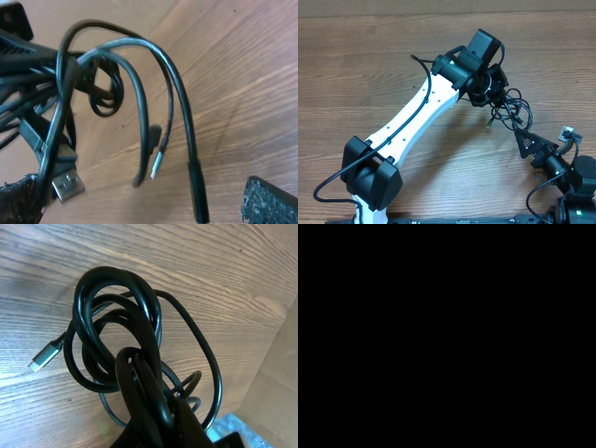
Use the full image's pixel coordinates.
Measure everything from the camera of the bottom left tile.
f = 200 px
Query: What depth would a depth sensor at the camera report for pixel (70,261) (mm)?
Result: roughly 228 mm
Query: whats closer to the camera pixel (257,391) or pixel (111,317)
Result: pixel (111,317)
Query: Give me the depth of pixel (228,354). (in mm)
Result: roughly 527 mm
